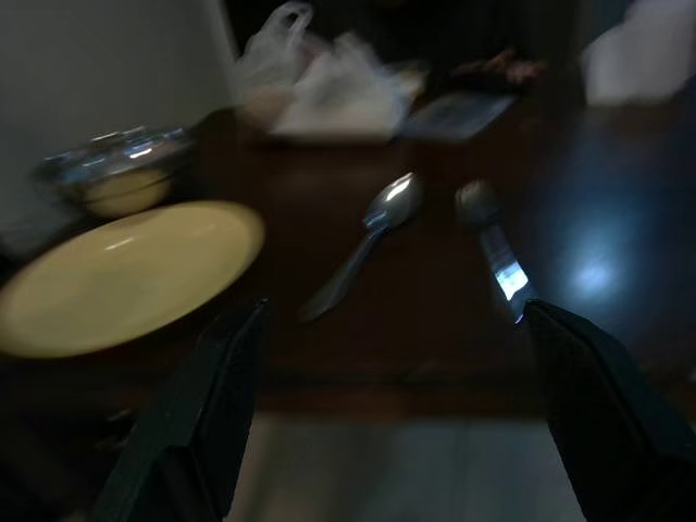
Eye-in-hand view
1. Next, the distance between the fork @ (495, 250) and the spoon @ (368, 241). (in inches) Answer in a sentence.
I'd say 4.0 inches.
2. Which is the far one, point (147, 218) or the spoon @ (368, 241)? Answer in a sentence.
Point (147, 218), it's more distant.
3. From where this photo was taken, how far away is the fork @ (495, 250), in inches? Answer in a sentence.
It's 13.0 inches away.
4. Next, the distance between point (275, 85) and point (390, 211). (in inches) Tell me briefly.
approx 13.0 inches
